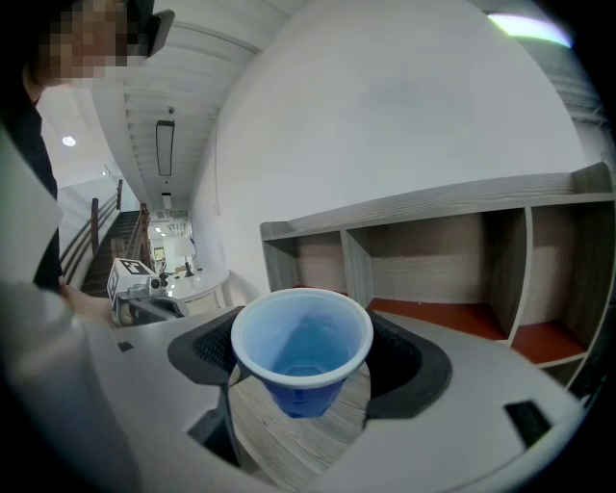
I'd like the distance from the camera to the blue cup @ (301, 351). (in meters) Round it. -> 0.10
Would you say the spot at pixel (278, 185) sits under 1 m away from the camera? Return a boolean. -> true
